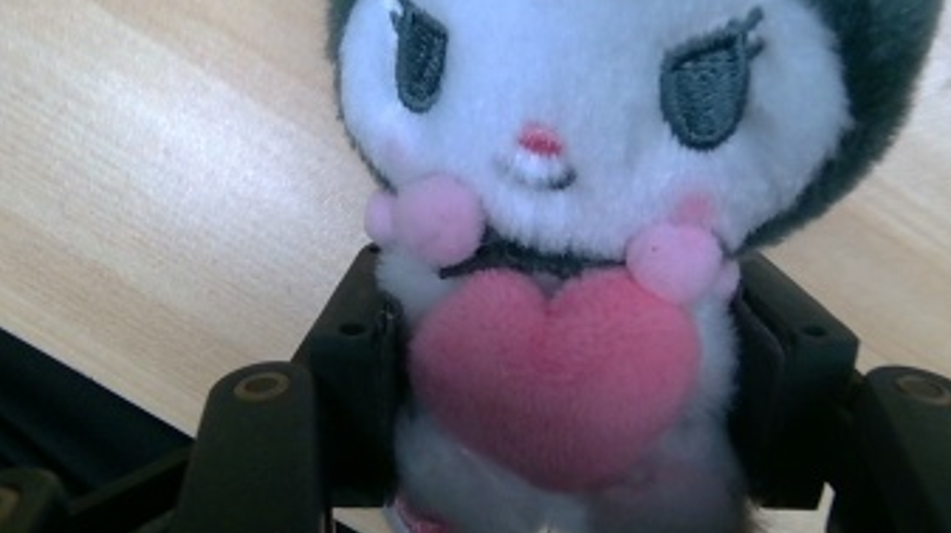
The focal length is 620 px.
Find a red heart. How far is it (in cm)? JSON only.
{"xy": [551, 379], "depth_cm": 7.1}
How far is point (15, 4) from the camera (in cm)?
15.3
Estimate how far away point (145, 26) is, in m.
0.151
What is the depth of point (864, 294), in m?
0.153
